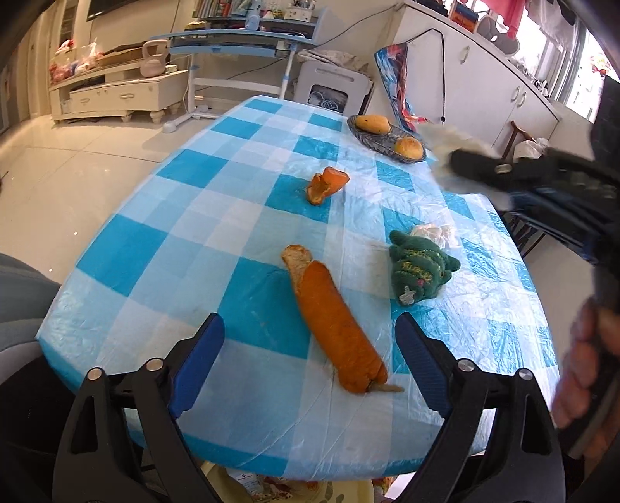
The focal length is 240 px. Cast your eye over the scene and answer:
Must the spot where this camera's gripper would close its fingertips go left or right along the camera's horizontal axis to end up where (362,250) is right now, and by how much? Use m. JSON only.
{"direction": "right", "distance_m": 0.042}

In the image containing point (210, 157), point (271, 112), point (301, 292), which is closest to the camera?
point (301, 292)

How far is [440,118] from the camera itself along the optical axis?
972 mm

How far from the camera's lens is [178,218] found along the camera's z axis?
15.4 centimetres

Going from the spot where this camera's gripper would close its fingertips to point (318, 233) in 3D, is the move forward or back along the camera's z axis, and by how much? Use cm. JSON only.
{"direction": "forward", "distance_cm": 5.2}

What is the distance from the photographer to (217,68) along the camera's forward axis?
3.560ft

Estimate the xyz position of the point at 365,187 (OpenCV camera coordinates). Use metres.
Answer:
(0.061, -0.069, 0.247)

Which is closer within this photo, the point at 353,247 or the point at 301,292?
the point at 301,292

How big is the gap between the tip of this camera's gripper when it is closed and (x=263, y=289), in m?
0.030

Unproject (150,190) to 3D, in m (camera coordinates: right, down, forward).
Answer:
(-0.132, -0.051, 0.164)

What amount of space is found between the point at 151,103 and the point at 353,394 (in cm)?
156.2

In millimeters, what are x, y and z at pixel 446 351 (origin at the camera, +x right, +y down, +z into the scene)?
(53, 39, 75)

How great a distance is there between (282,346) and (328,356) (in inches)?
0.99

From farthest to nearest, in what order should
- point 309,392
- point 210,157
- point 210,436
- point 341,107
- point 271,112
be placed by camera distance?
point 341,107, point 271,112, point 210,157, point 309,392, point 210,436

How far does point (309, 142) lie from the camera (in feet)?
0.935

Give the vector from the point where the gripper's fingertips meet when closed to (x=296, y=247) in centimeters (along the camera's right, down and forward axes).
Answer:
(-0.7, -3.7, 1.5)

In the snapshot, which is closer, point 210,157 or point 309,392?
point 309,392

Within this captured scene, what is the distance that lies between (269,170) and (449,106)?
1236 mm

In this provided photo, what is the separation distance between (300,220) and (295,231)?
1.4 centimetres

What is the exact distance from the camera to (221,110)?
127.7cm

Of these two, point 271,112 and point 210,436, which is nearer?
point 210,436

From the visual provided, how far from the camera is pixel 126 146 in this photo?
2.927 ft

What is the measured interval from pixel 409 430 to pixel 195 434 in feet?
0.368

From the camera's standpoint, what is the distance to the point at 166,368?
0.213ft

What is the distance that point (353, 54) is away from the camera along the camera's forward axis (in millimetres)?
972

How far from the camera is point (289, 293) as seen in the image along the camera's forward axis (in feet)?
0.464

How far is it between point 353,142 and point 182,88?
140.3 centimetres
